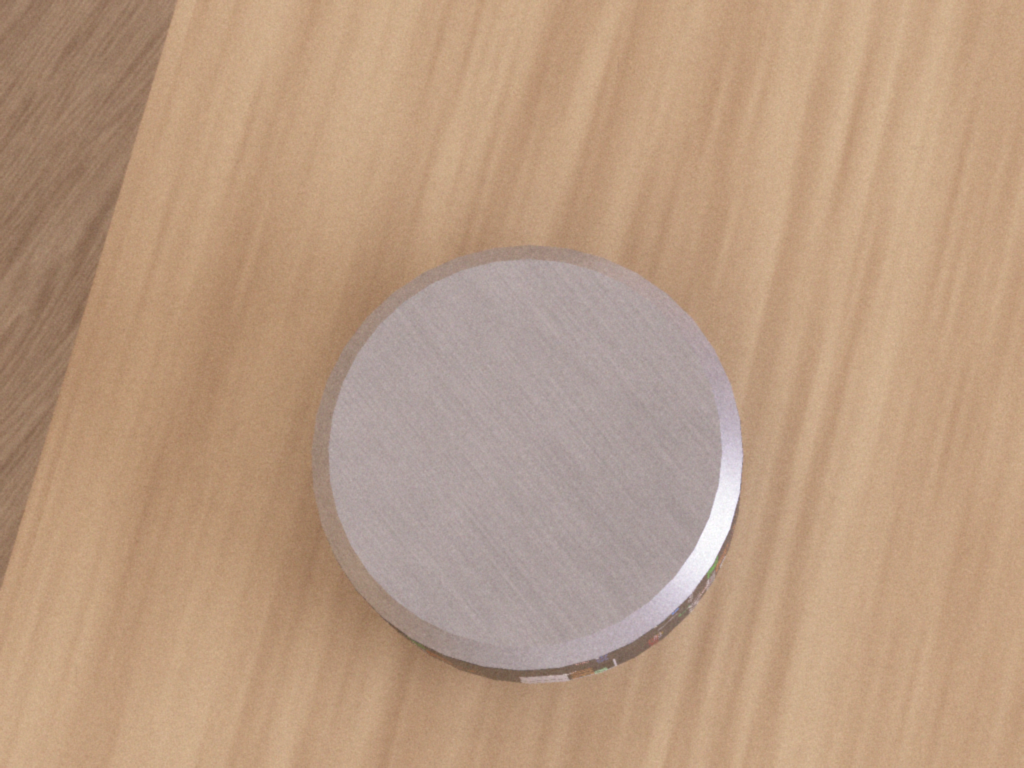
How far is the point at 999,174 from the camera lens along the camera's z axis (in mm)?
514

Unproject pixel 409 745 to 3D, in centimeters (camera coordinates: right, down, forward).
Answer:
(-2.1, 7.4, 49.8)

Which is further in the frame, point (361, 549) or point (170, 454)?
point (170, 454)

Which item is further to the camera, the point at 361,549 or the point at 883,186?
the point at 883,186

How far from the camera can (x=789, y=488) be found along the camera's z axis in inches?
19.80

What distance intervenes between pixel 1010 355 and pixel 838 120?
6.2 cm

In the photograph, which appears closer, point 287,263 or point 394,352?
point 394,352

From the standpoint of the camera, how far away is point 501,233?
0.52m

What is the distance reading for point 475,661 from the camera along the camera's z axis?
469 mm

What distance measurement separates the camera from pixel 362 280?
1.706 ft

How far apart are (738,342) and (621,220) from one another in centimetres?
3.7

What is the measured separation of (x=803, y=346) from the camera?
0.51m

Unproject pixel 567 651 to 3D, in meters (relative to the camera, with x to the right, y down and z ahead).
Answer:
(0.011, 0.051, 0.466)

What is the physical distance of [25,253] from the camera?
2.09 metres

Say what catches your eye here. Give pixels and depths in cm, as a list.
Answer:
- can (529, 463): 47.3 cm

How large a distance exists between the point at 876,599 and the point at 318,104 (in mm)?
160

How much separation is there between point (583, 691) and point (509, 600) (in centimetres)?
4.0

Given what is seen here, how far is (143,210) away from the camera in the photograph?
52.7 centimetres
